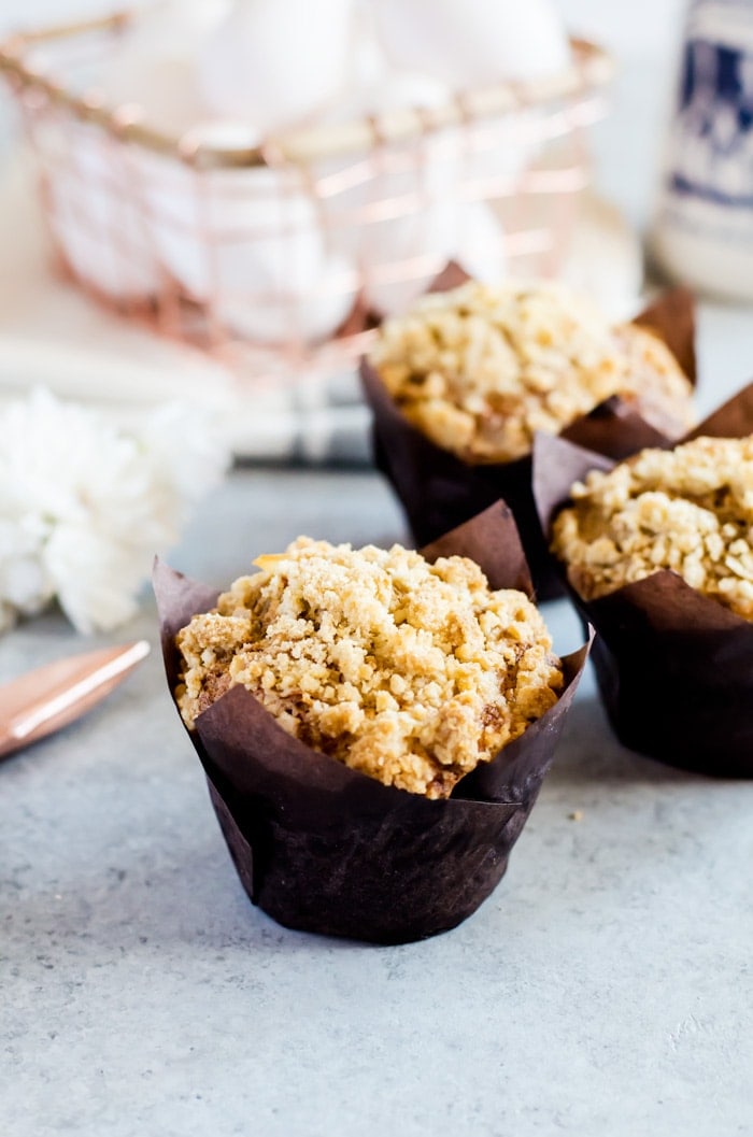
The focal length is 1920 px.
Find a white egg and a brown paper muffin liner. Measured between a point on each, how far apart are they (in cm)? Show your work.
White egg: pixel (250, 247), depth ≈ 47.6 cm
Brown paper muffin liner: pixel (355, 816), depth ≈ 32.0 cm
Offset across the image ≈ 12.4 cm
Depth offset = 47.6 − 32.0 = 15.6 cm
Distance = √(offset across the image² + depth offset²) = √(12.4² + 15.6²) = 19.9 cm
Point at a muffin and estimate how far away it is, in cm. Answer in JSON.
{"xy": [370, 725], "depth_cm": 32.1}
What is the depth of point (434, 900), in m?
0.339
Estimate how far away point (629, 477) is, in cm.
38.6
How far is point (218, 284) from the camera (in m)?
0.487
